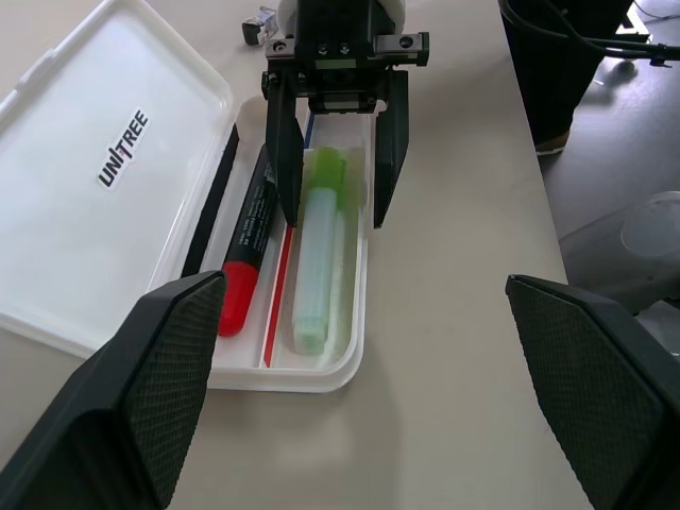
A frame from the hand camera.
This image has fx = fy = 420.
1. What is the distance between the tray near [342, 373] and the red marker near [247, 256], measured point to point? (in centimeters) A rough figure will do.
They're about 7 cm apart.
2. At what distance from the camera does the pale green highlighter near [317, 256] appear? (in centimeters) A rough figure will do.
20 cm from the camera.
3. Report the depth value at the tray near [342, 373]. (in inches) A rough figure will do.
6 in, roughly.
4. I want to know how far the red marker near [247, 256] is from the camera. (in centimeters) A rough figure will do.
Roughly 20 cm from the viewpoint.
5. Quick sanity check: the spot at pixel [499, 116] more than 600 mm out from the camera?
no
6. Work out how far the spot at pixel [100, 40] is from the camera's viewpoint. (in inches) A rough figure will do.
About 8 in from the camera.
